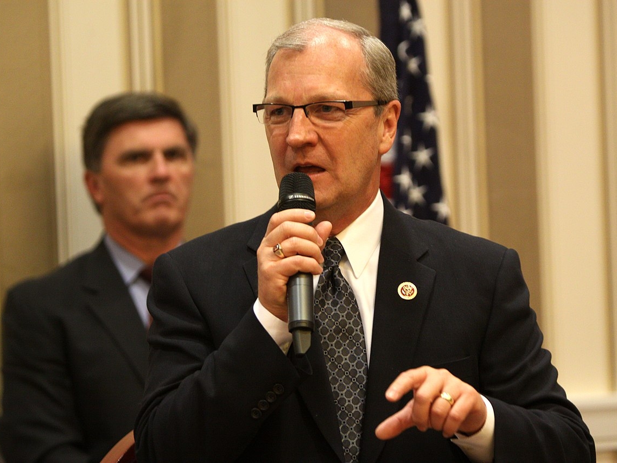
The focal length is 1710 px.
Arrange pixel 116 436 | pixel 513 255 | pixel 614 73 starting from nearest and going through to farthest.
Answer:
pixel 513 255
pixel 116 436
pixel 614 73

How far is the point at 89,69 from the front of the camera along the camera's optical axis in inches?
282

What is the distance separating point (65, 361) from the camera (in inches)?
256

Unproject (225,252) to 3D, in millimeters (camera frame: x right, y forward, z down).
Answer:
(-192, 3967, 49)

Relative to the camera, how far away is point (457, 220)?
7751mm

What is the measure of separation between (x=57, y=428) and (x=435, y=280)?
267 cm

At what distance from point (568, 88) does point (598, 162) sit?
1.22ft

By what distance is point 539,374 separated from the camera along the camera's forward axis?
3.76 metres

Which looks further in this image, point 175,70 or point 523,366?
point 175,70

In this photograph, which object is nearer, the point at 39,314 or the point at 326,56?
the point at 326,56

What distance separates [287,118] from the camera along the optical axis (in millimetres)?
3769

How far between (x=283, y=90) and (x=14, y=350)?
3.10m

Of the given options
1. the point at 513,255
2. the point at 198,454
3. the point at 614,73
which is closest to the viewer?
the point at 198,454

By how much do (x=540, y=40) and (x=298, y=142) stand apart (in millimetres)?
4489

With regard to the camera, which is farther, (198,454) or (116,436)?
(116,436)

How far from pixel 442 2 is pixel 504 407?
179 inches

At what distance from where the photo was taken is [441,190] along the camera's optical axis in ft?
23.4

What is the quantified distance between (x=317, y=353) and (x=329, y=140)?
0.47m

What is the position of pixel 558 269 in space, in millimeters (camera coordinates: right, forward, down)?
(1155, 7923, 176)

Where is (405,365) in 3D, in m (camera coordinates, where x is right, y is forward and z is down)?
(0.21, 3.65, 0.28)

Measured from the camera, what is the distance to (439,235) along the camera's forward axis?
419cm

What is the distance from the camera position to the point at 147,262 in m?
6.96

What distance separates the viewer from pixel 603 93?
315 inches
